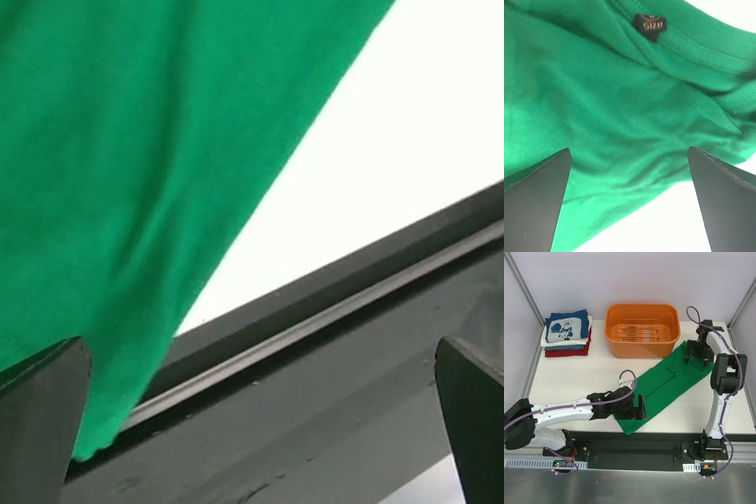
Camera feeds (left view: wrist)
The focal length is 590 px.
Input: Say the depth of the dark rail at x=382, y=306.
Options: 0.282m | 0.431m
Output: 0.282m
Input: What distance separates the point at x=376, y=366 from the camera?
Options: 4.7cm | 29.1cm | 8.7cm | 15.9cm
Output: 29.1cm
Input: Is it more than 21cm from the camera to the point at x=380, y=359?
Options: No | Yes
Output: Yes
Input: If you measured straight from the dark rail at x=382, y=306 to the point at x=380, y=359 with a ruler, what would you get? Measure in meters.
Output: 0.029m.
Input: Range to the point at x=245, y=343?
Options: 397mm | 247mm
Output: 247mm
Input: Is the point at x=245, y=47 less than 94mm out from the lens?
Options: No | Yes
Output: No
